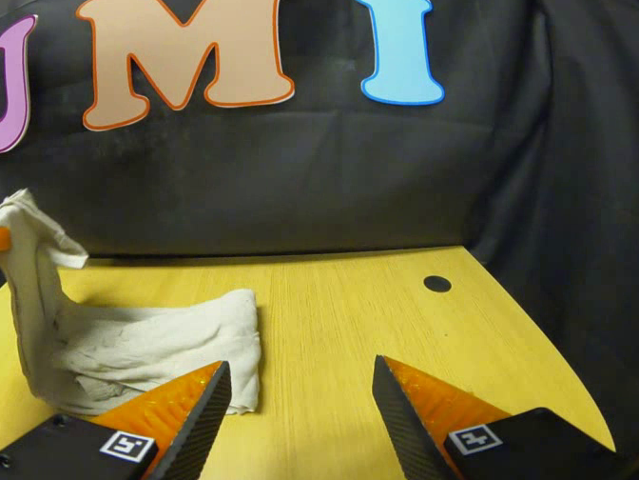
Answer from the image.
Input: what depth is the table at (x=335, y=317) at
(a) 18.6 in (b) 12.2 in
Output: a
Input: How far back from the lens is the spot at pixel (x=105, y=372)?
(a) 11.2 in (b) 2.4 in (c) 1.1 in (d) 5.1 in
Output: a
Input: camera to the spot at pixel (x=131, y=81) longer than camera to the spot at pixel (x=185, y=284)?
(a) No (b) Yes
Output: a
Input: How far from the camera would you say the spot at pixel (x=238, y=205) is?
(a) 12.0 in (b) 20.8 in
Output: b
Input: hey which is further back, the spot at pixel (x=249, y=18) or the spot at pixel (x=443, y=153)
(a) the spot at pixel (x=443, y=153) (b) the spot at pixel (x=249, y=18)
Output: a
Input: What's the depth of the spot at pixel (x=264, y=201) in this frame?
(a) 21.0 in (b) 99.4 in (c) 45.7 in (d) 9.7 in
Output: a
